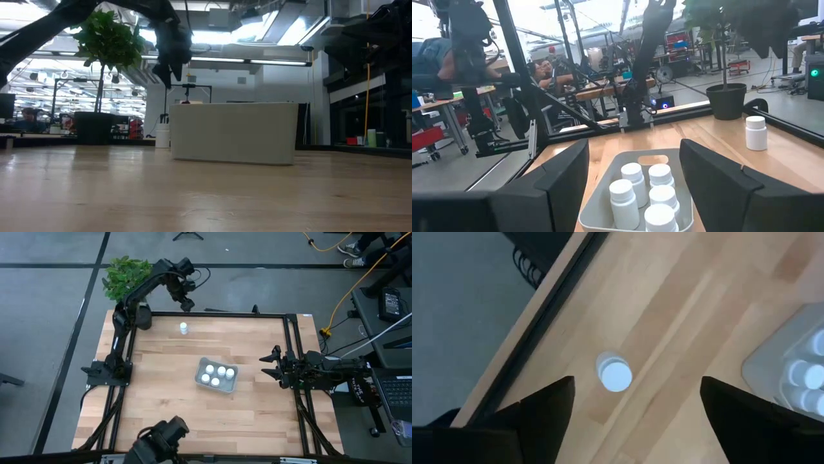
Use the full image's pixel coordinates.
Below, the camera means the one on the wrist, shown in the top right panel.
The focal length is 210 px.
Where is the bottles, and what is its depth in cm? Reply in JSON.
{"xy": [642, 192], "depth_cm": 36.5}
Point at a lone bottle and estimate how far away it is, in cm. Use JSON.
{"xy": [756, 131], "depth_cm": 45.6}
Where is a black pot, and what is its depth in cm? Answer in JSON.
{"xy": [727, 100], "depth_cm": 64.8}
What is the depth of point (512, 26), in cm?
70.8
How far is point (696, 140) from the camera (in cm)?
58.1
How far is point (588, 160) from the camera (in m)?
0.102
